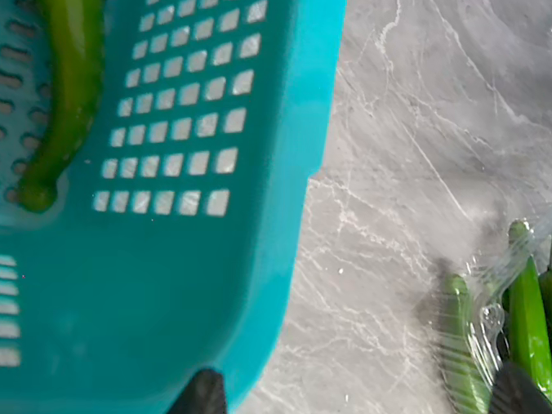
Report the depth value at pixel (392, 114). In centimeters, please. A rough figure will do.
around 29 centimeters

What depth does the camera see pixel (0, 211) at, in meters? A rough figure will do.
around 0.21 meters

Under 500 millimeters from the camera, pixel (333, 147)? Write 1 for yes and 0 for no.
1

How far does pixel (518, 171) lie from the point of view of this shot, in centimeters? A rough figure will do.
around 33 centimeters

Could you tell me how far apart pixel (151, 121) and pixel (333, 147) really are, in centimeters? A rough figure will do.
around 11 centimeters

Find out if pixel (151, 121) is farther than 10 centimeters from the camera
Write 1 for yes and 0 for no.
1

